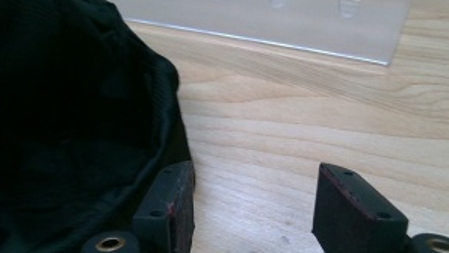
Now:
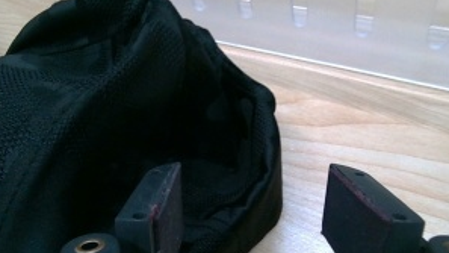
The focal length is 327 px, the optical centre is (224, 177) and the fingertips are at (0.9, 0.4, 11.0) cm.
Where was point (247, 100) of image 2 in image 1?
[148, 74]
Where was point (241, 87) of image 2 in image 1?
[144, 61]
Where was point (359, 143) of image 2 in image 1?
[277, 117]
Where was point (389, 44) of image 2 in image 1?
[305, 16]
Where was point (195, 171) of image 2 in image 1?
[99, 154]
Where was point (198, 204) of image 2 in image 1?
[100, 188]
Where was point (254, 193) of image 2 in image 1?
[145, 170]
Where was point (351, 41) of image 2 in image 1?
[269, 14]
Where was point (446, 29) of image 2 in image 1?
[355, 0]
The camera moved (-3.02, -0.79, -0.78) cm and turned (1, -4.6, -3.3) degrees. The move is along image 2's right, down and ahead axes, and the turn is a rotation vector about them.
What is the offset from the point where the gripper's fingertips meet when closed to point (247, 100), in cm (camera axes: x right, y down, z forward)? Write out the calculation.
Match in image 1: (148, 74)
Lens distortion: small
Corrected for the turn = (148, 74) rotated by (-1, 4.6, 3.3) degrees = (181, 78)
Disparity in x = 181 - 247 = -66 px
Pixels from centre = 181 - 224 = -43 px
Depth = (focal length * move right - pixels from centre * move ahead) / disparity = (327 * (-3.02) - (-43) * (-0.78)) / (-66) = (-987.54 - 33.54) / (-66) = -1021.08 / (-66) = 15.5 cm
Right of the camera = (x - centre x) * depth / focal length = (247 - 224) * 15.5 / 327 = 1.1 cm
Down from the camera = (y - centre y) * depth / focal length = (100 - 177) * 15.5 / 327 = -3.6 cm
Offset = (right, down, depth) - fingertips = (1.1, -3.6, 15.5) - (0.9, 0.4, 11.0) = (0.2, -4.0, 4.5) cm
Would closing now pinch that exact spot? no
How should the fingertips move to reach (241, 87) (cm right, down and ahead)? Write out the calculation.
Match in image 1: (144, 61)
Lens distortion: small
Corrected for the turn = (144, 61) rotated by (-1, 4.6, 3.3) degrees = (178, 66)
Disparity in x = 178 - 241 = -63 px
Pixels from centre = 178 - 224 = -46 px
Depth = (focal length * move right - pixels from centre * move ahead) / disparity = (327 * (-3.02) - (-46) * (-0.78)) / (-63) = (-987.54 - 35.88) / (-63) = -1023.42 / (-63) = 16.2 cm
Right of the camera = (x - centre x) * depth / focal length = (241 - 224) * 16.2 / 327 = 0.8 cm
Down from the camera = (y - centre y) * depth / focal length = (87 - 177) * 16.2 / 327 = -4.5 cm
Offset = (right, down, depth) - fingertips = (0.8, -4.5, 16.2) - (0.9, 0.4, 11.0) = (-0.1, -4.9, 5.2) cm
Would closing now pinch that exact spot? no
